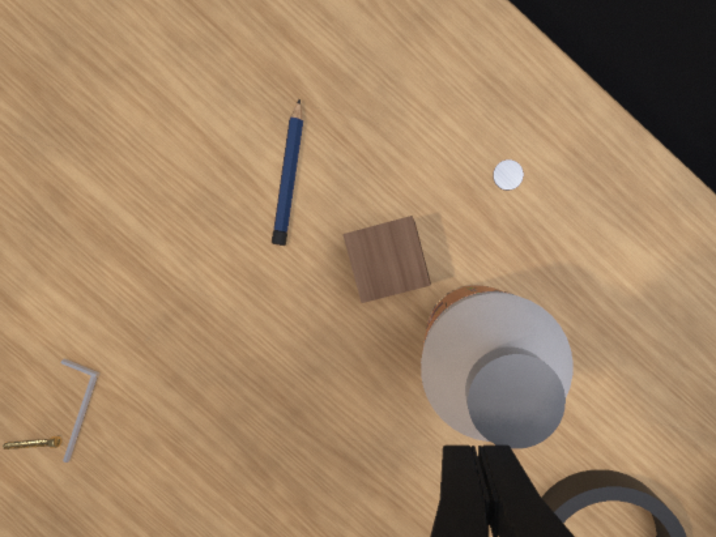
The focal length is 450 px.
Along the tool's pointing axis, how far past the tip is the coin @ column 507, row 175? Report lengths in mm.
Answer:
156 millimetres
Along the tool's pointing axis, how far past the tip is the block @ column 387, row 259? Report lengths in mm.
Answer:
119 millimetres
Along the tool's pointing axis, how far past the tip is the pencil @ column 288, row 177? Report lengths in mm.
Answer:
153 millimetres
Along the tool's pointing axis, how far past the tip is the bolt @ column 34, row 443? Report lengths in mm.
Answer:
156 millimetres
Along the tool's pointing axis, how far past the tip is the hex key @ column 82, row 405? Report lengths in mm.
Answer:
158 millimetres
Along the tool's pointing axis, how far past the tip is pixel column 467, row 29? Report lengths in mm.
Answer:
161 millimetres
